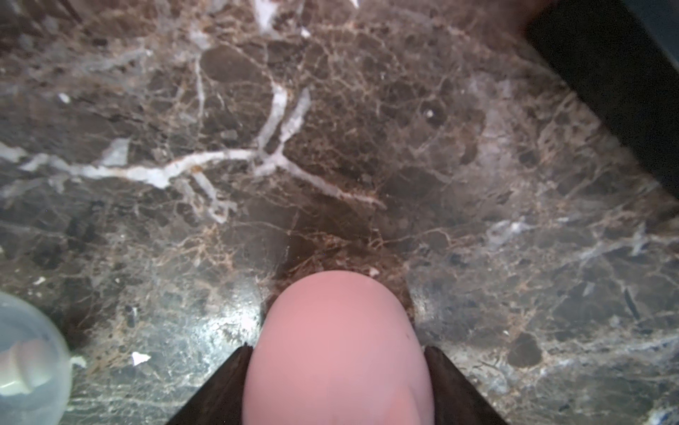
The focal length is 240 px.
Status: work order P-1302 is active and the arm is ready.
dist the spot at pixel <353, 230> to the pink dome cap seen at <336, 331>? Use cm.
Roughly 3.9 cm.

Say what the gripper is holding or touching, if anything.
A smooth, rounded pink object

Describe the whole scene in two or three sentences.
The camera looks down on a dark brown marble-patterned surface with white and tan veins. A smooth, rounded pink object is at the bottom centre with dark gripper parts on either side of it. Part of a translucent round container shows at the lower left, and a dark object with a straight edge shows at the upper right.

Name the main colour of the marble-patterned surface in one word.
Brown

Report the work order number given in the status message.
The work order number is P-1302.

